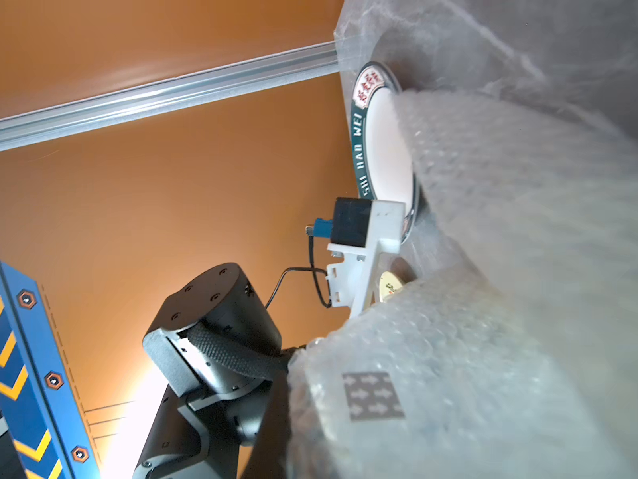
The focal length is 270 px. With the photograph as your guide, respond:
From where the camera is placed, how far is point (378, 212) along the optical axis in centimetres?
18.3

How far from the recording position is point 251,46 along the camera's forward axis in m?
0.494

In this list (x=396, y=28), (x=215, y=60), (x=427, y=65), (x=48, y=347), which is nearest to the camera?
(x=427, y=65)

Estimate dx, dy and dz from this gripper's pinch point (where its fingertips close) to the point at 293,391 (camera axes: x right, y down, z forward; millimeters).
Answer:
(2, -6, -13)

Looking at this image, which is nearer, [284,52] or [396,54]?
[396,54]

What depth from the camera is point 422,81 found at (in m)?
0.249

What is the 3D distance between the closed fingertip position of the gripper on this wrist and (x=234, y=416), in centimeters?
12.2

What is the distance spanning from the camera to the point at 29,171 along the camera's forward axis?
20.47 inches

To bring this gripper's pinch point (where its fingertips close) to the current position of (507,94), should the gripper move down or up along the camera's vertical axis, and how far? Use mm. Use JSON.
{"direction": "up", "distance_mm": 128}

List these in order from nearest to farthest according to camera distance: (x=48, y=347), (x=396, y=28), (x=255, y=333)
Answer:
(x=255, y=333) → (x=396, y=28) → (x=48, y=347)

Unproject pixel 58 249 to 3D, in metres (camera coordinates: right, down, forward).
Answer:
(-0.604, 0.022, 0.556)

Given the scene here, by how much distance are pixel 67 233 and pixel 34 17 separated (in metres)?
0.388

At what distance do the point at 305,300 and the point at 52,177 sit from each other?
2.046ft

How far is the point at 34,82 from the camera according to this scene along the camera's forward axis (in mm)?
445

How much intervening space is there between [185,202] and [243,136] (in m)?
0.190

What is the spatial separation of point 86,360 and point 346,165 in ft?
2.532

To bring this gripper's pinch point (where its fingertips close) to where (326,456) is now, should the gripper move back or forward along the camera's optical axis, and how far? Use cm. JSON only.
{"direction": "back", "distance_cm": 3.3}

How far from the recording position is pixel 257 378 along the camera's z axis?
0.535 feet

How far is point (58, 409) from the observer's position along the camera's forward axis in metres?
0.628

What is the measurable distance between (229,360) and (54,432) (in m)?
0.898

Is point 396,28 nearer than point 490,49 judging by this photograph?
No

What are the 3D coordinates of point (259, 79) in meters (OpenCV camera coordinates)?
(-0.127, -0.312, 0.545)

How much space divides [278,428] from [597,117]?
17.0 cm

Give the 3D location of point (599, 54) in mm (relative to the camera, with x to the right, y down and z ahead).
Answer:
(115, -72, 123)

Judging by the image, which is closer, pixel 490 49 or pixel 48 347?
pixel 490 49

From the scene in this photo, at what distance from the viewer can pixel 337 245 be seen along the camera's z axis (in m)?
0.187

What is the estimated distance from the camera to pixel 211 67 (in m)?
0.515
